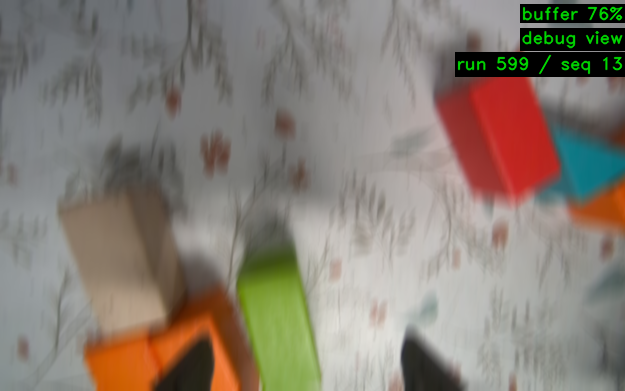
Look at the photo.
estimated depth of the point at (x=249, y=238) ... 0.142 metres
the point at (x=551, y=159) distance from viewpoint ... 0.127 metres
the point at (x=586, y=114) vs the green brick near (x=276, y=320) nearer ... The green brick near (x=276, y=320)
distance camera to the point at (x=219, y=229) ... 0.140 metres
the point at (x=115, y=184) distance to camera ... 0.130 metres
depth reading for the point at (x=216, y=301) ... 0.131 metres
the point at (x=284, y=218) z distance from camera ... 0.143 metres
